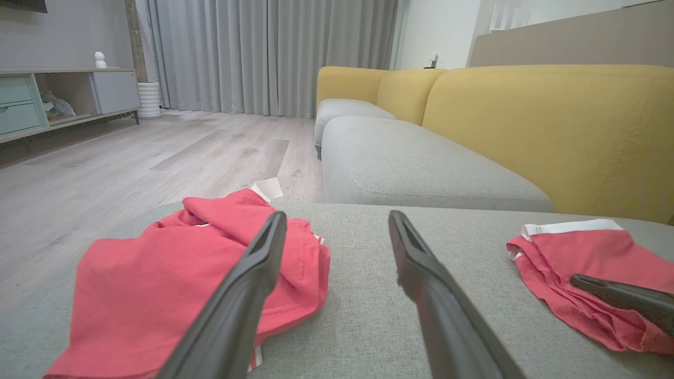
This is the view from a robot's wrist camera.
For this image, determine the depth of pixel <233, 254>. I need it in centimetres. Return JSON.
Answer: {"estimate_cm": 19.6}
Tell me by how much the crumpled garment at <158, 273> is farther from the camera than pixel <441, 339>. I need it in centimetres. Return JSON.
Answer: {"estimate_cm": 11.4}
What's the depth of pixel <602, 21> in this frame? I need it in centimetres. Return JSON.
Answer: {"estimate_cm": 85.8}
If you measured straight from pixel <266, 98> to the crumpled garment at <158, 273> with a ruler, what would you get? I need it in centimetres. Return JSON.
Answer: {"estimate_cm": 365.9}
Please report the distance between the lens and pixel <222, 94>. I need it in centimetres. Return JSON.
Answer: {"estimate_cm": 336.6}
Between pixel <266, 98> and pixel <465, 139>, which is further from where the shot was taken? Return JSON.
Answer: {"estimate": "pixel <266, 98>"}
What is the distance between the camera and pixel <607, 237>? I need it in centimetres. Return JSON.
Answer: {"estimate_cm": 26.8}
